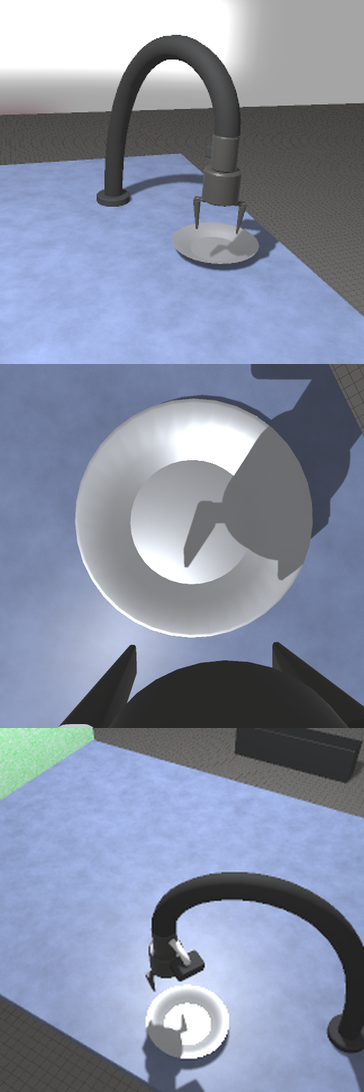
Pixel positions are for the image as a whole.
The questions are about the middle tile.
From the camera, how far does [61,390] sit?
0.677ft

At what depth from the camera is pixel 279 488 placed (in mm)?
194

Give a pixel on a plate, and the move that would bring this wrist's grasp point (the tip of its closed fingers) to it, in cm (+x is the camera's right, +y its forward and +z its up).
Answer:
(194, 517), offset (-0.2, 7.5, 8.8)

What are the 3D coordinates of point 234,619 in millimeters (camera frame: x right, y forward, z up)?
(44, 199, -61)

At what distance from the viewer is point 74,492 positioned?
0.21 metres

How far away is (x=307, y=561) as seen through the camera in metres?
0.21

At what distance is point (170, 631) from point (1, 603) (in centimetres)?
16.5

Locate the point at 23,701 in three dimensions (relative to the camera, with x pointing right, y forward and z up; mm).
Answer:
(-156, 234, -153)

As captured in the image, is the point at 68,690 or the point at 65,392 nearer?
the point at 65,392

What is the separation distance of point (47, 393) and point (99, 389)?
0.05 metres

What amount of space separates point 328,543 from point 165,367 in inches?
8.16

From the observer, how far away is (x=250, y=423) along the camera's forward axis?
18.4 centimetres

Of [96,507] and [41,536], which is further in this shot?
[41,536]

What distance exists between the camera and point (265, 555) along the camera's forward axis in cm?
20.3

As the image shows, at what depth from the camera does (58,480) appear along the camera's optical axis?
0.21m

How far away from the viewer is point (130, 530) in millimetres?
211

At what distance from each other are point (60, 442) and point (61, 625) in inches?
6.58
